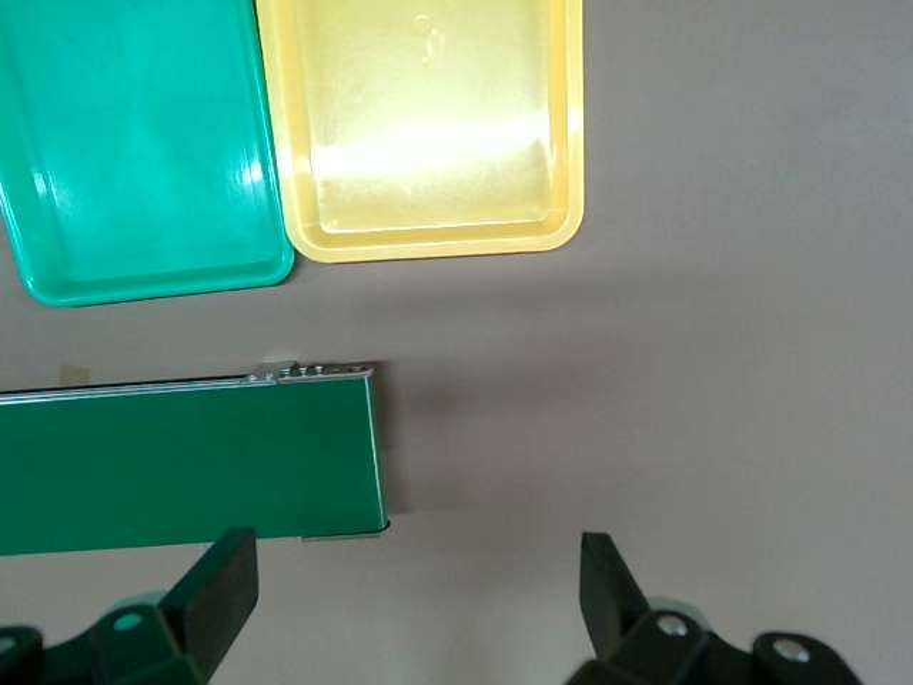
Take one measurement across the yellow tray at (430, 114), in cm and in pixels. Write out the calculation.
Real size ~ 26.4 cm
Opposite edges: (274, 131), (582, 131)
Size in pixels = 582 - 274 = 308 px
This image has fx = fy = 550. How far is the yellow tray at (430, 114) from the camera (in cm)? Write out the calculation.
Distance = focal length * real size / size in pixels = 550 * 26.4 / 308 = 47.1 cm
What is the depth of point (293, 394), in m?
0.48
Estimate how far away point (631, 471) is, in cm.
57.5
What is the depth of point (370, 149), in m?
0.50
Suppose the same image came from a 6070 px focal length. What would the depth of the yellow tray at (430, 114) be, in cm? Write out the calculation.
Distance = focal length * real size / size in pixels = 6070 * 26.4 / 308 = 520.3 cm
